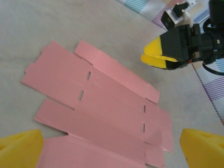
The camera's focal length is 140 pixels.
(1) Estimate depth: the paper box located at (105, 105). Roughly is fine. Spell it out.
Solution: twenty-five centimetres
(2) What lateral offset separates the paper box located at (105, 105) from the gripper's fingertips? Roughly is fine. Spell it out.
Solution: left by one centimetre
